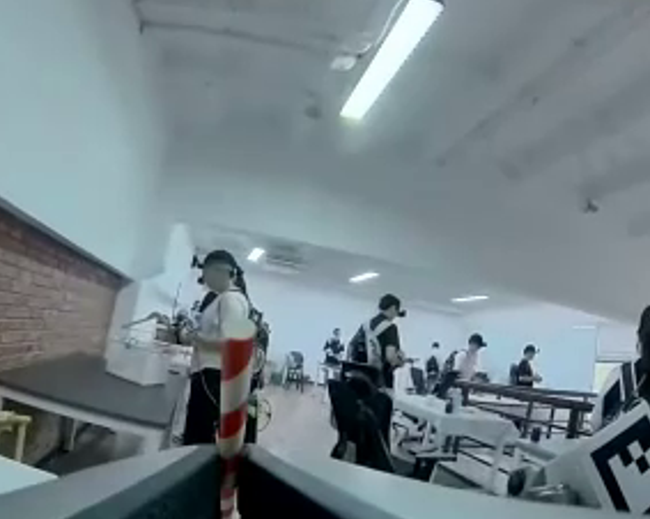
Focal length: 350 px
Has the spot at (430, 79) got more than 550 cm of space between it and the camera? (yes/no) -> No.
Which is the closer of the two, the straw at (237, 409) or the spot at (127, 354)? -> It's the straw at (237, 409).
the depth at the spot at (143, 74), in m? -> 2.021 m or so.
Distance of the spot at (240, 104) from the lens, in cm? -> Looks like 308.8 cm.
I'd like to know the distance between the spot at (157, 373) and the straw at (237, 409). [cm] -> Straight line: 207.7 cm.
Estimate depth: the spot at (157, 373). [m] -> 1.824 m.
